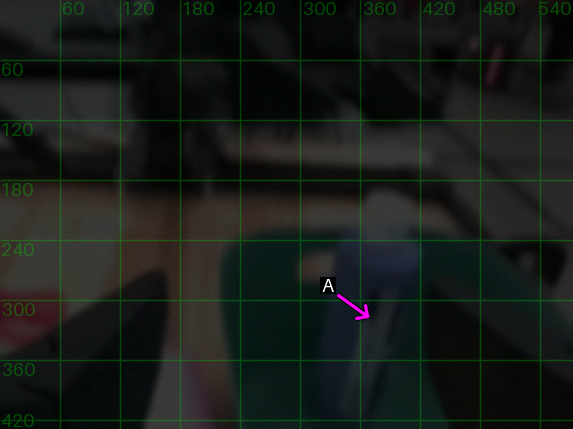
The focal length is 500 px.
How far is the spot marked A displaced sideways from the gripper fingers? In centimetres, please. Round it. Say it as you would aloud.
right: six centimetres

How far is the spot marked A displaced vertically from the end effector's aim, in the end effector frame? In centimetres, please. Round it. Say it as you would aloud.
down: eleven centimetres

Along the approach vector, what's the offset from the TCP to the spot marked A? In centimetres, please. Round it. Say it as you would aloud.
sixteen centimetres

